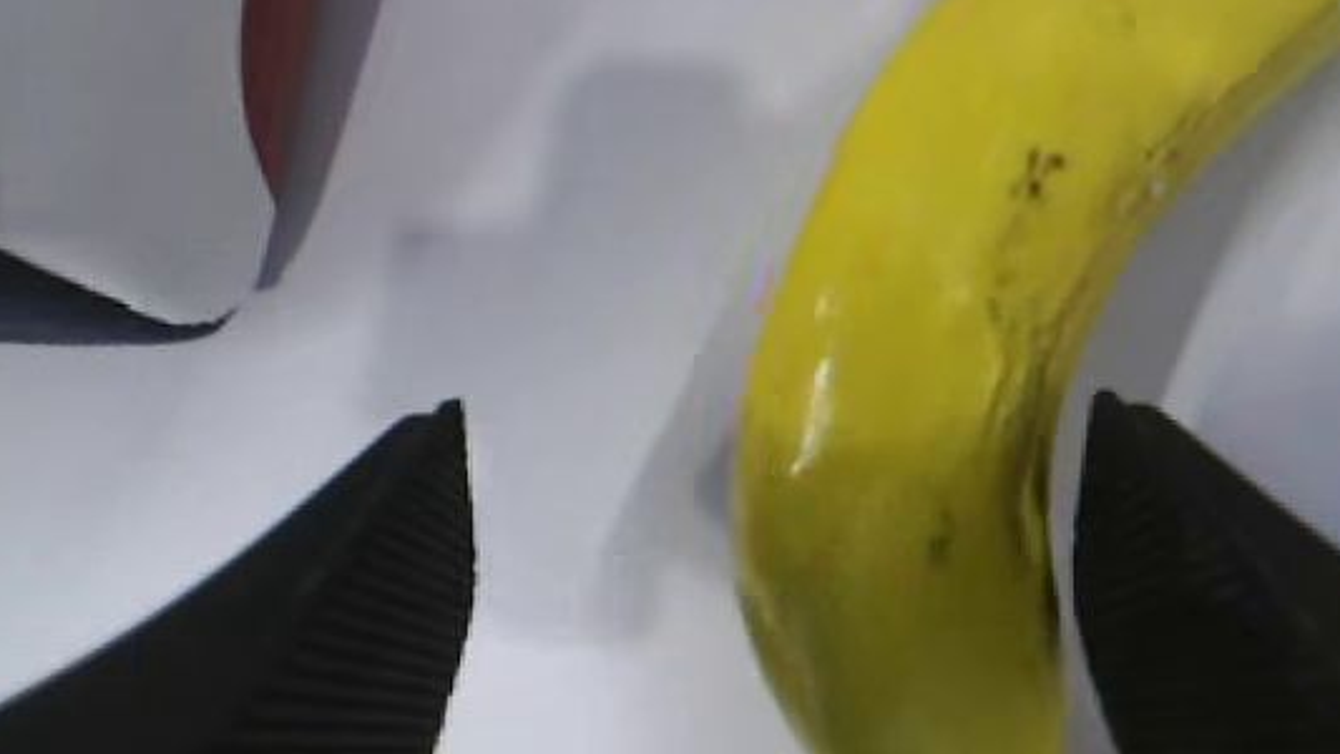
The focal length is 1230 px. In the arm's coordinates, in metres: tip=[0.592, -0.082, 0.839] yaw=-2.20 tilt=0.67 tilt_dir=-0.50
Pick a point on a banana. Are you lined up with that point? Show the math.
Banana: pixel (1026, 325)
Where the gripper would land if it went straight down: (768, 485)
Gap right in the picture ≈ 0.025 m
Gap up in the picture ≈ 0.015 m
Picture right, in the arm's axes = (cos(yaw), sin(yaw)) = (cos(-2.20), sin(-2.20)) = (-0.589, -0.808)
Picture up, in the arm's axes = (-sin(yaw), cos(yaw)) = (0.808, -0.589)
Move = gap right · picture right + gap up · picture up = 0.025 · (-0.589, -0.808) + 0.015 · (0.808, -0.589) = (-0.003, -0.029) m
New position = tip + move = (0.592, -0.082) + (-0.003, -0.029) = (0.589, -0.111) m
Distance to move = √((-0.003)² + (-0.029)²) = 0.029 m
Lined up (within 0.02 m)? 0.029 ≥ 0.02, so no
